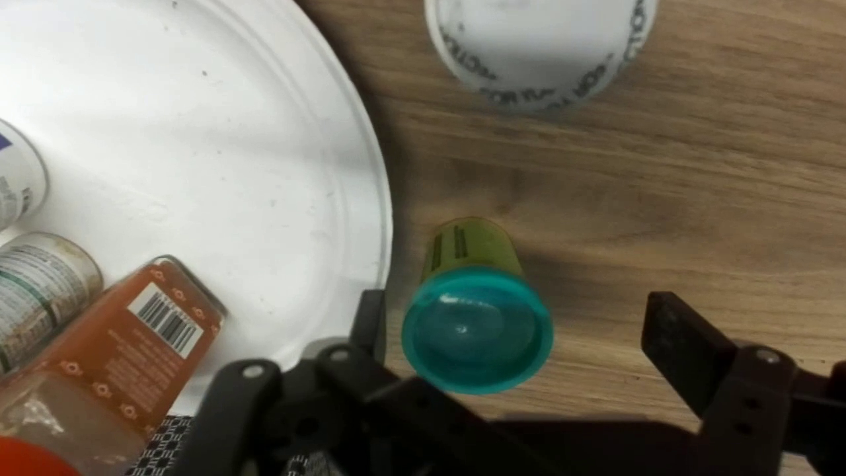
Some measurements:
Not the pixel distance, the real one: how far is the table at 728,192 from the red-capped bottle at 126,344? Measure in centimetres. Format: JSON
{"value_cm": 23.7}
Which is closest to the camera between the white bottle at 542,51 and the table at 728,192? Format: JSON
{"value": "white bottle"}
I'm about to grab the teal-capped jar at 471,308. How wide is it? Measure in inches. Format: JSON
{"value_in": 1.9}
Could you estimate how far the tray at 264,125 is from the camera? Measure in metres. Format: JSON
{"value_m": 0.184}
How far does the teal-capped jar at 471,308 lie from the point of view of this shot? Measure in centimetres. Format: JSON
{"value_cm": 16.2}
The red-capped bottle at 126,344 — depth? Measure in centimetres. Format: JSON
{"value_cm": 17.7}
